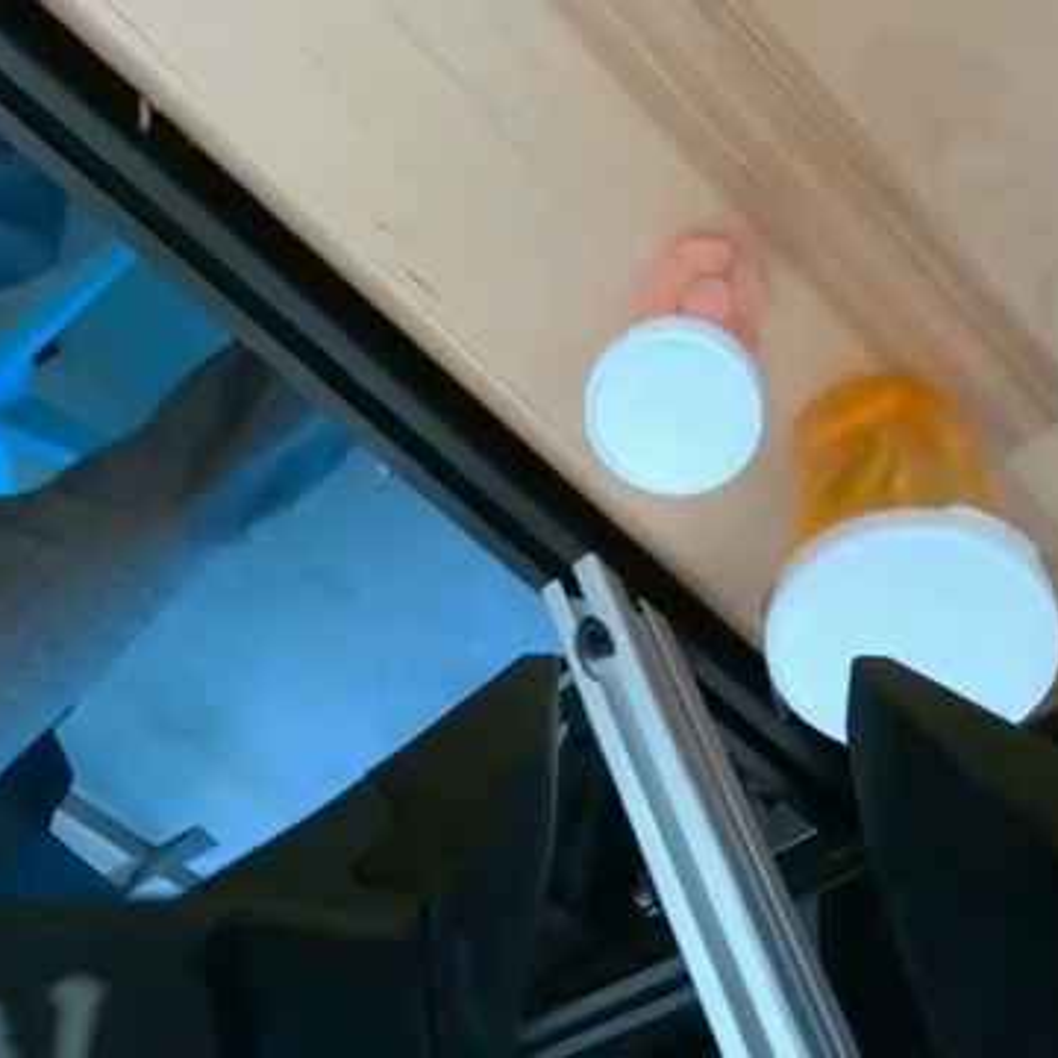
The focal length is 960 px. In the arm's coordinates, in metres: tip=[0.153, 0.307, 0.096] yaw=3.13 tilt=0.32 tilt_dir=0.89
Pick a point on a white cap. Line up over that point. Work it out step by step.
White cap: pixel (677, 398)
Spot straight below the gripper: (784, 329)
Error right in the picture ~ -0.012 m
Error up in the picture ~ 0.014 m (measured in the arm's xy plane; from this camera angle, the point appears below the landing spot)
Picture right, in the arm's axes = (cos(yaw), sin(yaw)) = (cos(3.13), sin(3.13)) = (-1.000, 0.012)
Picture up, in the arm's axes = (-sin(yaw), cos(yaw)) = (-0.012, -1.000)
Move = error right * picture right + error up * picture up = -0.012 * (-1.000, 0.012) + 0.014 * (-0.012, -1.000) = (0.012, -0.014) m
Goal = tip + move = (0.153, 0.307) + (0.012, -0.014) = (0.165, 0.293) m
Length of the move = sqrt(0.012**2 + (-0.014)**2) = 0.018 m
Lined up already (within 0.02 m)? 0.018 < 0.02, so yes
